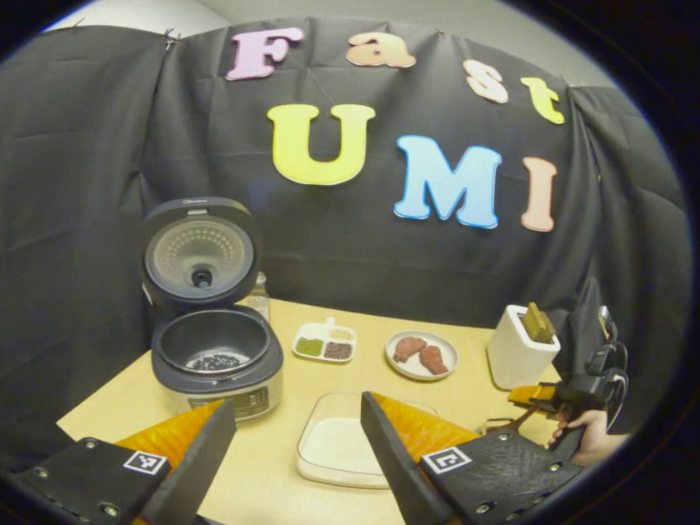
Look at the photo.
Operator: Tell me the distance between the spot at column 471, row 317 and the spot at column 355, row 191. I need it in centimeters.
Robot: Looks like 70.4cm.
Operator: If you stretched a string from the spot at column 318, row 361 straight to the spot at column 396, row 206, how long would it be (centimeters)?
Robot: Roughly 59.6cm.
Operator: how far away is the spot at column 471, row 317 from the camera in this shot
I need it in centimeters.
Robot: The depth is 98.1cm.
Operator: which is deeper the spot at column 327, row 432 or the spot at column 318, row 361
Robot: That would be the spot at column 318, row 361.
